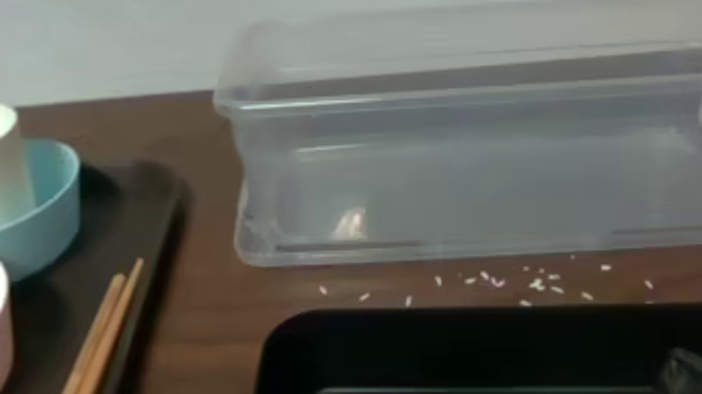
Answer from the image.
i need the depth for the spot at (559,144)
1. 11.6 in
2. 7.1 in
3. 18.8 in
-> 3
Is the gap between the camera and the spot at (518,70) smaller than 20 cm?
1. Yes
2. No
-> 2
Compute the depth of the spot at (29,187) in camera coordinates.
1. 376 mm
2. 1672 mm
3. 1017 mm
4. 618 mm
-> 1
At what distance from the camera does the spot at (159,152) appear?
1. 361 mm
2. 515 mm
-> 2
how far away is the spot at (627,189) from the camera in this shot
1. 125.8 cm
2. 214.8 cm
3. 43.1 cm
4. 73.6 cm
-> 3
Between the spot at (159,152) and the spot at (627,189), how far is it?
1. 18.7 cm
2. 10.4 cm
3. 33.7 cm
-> 3
